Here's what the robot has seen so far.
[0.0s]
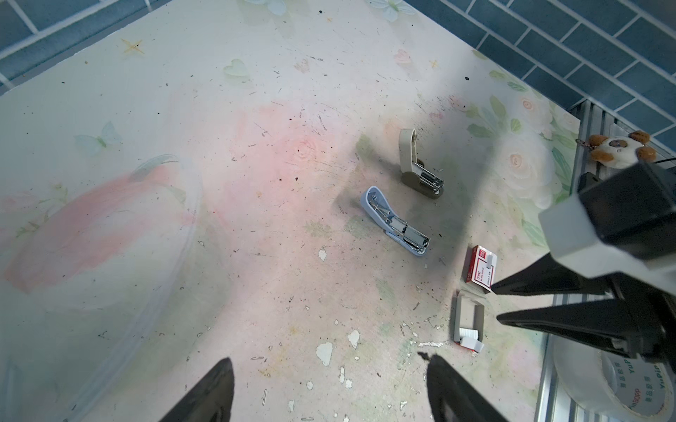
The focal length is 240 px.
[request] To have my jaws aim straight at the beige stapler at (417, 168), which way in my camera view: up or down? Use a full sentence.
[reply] To line up on the beige stapler at (417, 168), the camera view shows the gripper should go up.
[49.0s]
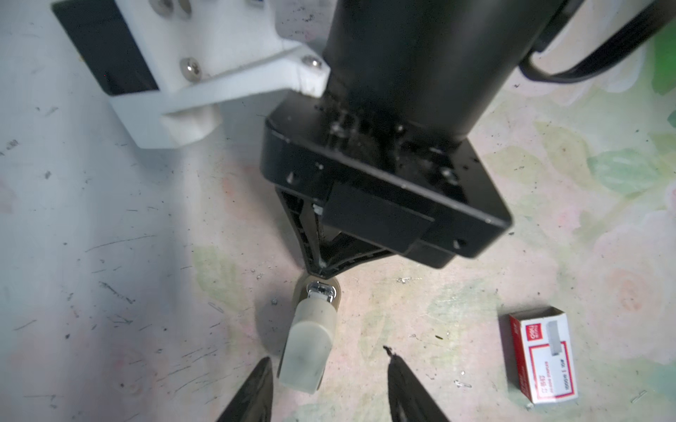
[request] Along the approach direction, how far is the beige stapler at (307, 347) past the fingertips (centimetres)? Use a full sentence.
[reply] For the fingertips to be even with the beige stapler at (307, 347), the arm must advance 2.1 cm.
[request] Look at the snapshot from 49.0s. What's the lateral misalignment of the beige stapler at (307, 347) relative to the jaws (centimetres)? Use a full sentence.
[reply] The arm's lateral step to align the jaws with the beige stapler at (307, 347) is 1.0 cm to the left.
